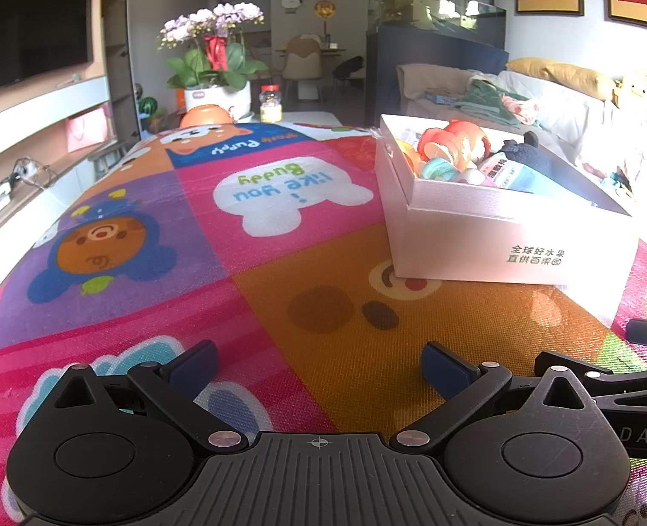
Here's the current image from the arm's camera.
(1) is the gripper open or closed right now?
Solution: the gripper is open.
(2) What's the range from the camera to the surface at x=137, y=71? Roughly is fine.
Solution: 2130 mm.
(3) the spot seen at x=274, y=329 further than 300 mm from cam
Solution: nope
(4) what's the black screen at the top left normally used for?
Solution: watching shows and videos
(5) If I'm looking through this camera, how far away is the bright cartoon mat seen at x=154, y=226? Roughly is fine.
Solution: 246 mm.
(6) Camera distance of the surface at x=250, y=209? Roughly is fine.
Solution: It's 274 mm away.
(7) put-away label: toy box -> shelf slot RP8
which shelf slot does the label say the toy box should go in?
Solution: the toy box should go in shelf slot RP8.
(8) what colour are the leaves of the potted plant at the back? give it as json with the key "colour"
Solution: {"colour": "green"}
